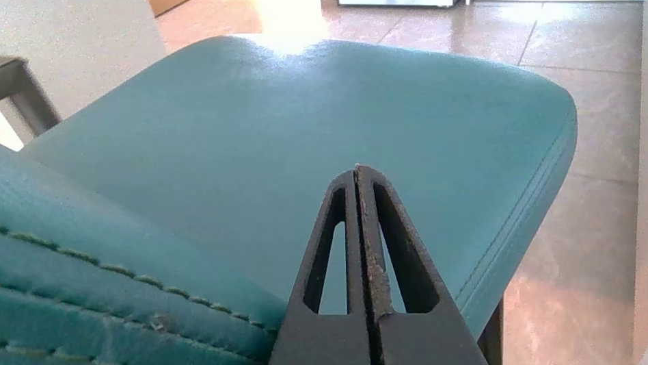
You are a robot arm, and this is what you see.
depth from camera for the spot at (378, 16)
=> 2.28 metres
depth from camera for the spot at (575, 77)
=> 1.48 metres
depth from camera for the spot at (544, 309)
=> 0.83 metres
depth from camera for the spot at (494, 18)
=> 2.00 metres
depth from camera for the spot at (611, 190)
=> 1.05 metres
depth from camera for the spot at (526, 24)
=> 1.89 metres
